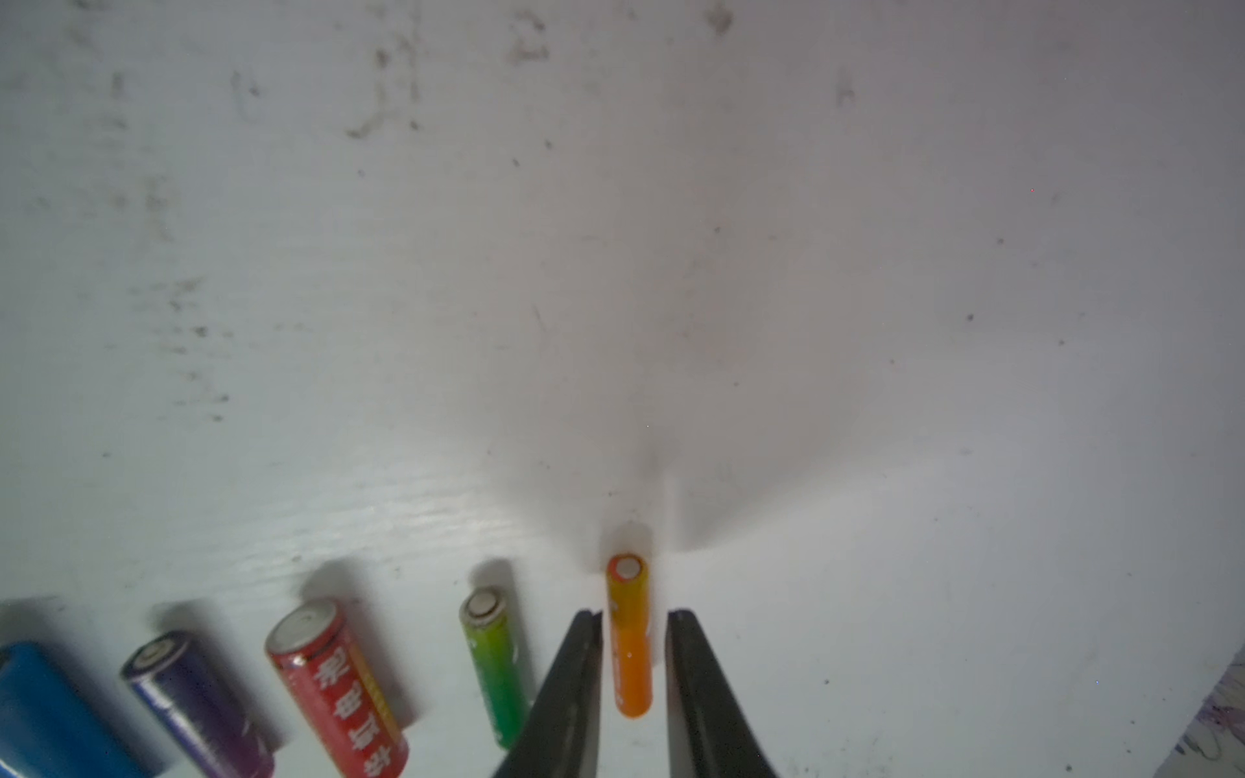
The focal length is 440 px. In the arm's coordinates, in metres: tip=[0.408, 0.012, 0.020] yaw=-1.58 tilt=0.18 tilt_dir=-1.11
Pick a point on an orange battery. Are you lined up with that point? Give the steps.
Orange battery: at (630, 640)
Spot straight below the gripper: (621, 618)
Gap right in the image ≈ 0.002 m
Gap up in the image ≈ -0.006 m
Image right, in the arm's axes = (cos(yaw), sin(yaw)) = (cos(-1.58), sin(-1.58)) = (-0.009, -1.000)
Image up, in the arm's axes = (-sin(yaw), cos(yaw)) = (1.000, -0.009)
Move = gap right · image right + gap up · image up = 0.002 · (-0.009, -1.000) + (-0.006) · (1.000, -0.009) = (-0.006, -0.002) m
Target = tip + move = (0.408, 0.012) + (-0.006, -0.002) = (0.402, 0.010) m
Distance to move = √((-0.006)² + (-0.002)²) = 0.006 m
Lined up (within 0.02 m)? 0.006 < 0.02, so yes
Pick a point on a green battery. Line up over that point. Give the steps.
Green battery: at (494, 662)
Spot straight below the gripper: (621, 618)
Gap right in the image ≈ -0.029 m
Gap up in the image ≈ -0.008 m
Image right, in the arm's axes = (cos(yaw), sin(yaw)) = (cos(-1.58), sin(-1.58)) = (-0.009, -1.000)
Image up, in the arm's axes = (-sin(yaw), cos(yaw)) = (1.000, -0.009)
Move = gap right · image right + gap up · image up = -0.029 · (-0.009, -1.000) + (-0.008) · (1.000, -0.009) = (-0.008, 0.029) m
Target = tip + move = (0.408, 0.012) + (-0.008, 0.029) = (0.400, 0.041) m
Distance to move = √((-0.008)² + 0.029²) = 0.030 m
Lined up to begin with (within 0.02 m)? 0.030 ≥ 0.02, so no
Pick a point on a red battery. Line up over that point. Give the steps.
Red battery: at (338, 688)
Spot straight below the gripper: (621, 618)
Gap right in the image ≈ -0.060 m
Gap up in the image ≈ -0.008 m
Image right, in the arm's axes = (cos(yaw), sin(yaw)) = (cos(-1.58), sin(-1.58)) = (-0.009, -1.000)
Image up, in the arm's axes = (-sin(yaw), cos(yaw)) = (1.000, -0.009)
Move = gap right · image right + gap up · image up = -0.060 · (-0.009, -1.000) + (-0.008) · (1.000, -0.009) = (-0.007, 0.060) m
Target = tip + move = (0.408, 0.012) + (-0.007, 0.060) = (0.401, 0.072) m
Distance to move = √((-0.007)² + 0.060²) = 0.060 m
Lined up to begin with (within 0.02 m)? 0.060 ≥ 0.02, so no
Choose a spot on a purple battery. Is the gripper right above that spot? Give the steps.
Purple battery: at (196, 708)
Spot straight below the gripper: (621, 618)
Gap right in the image ≈ -0.091 m
Gap up in the image ≈ -0.012 m
Image right, in the arm's axes = (cos(yaw), sin(yaw)) = (cos(-1.58), sin(-1.58)) = (-0.009, -1.000)
Image up, in the arm's axes = (-sin(yaw), cos(yaw)) = (1.000, -0.009)
Move = gap right · image right + gap up · image up = -0.091 · (-0.009, -1.000) + (-0.012) · (1.000, -0.009) = (-0.011, 0.091) m
Target = tip + move = (0.408, 0.012) + (-0.011, 0.091) = (0.397, 0.103) m
Distance to move = √((-0.011)² + 0.091²) = 0.092 m
Lined up (within 0.02 m)? 0.092 ≥ 0.02, so no
